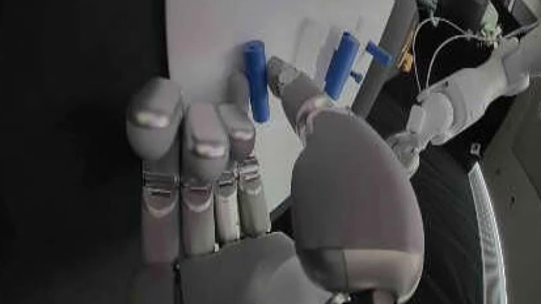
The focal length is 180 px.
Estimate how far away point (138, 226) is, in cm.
12.7
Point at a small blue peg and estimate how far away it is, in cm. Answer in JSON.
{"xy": [254, 79], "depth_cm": 12.8}
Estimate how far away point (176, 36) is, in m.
0.079
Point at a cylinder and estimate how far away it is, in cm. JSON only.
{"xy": [343, 60], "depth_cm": 16.5}
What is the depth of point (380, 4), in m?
0.226
